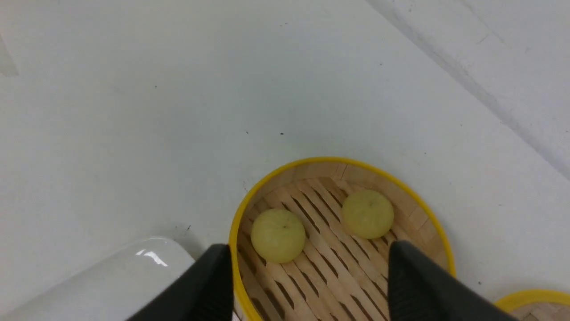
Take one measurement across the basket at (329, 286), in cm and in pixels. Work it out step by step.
Physical size ≈ 22.0 cm
Edges: (229, 239), (446, 238)
Size in the image = sqrt((446 - 229)^2 + (239 - 238)^2) = 217 px
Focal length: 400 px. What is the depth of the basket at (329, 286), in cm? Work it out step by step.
Distance from the camera = focal length * physical size / size in the image = 400 * 22.0 / 217 = 40.6 cm
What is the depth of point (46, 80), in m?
0.555
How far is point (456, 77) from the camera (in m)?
0.691
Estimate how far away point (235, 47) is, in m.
0.656
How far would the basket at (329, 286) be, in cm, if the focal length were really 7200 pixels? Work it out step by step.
Distance from the camera = focal length * physical size / size in the image = 7200 * 22.0 / 217 = 730.0 cm
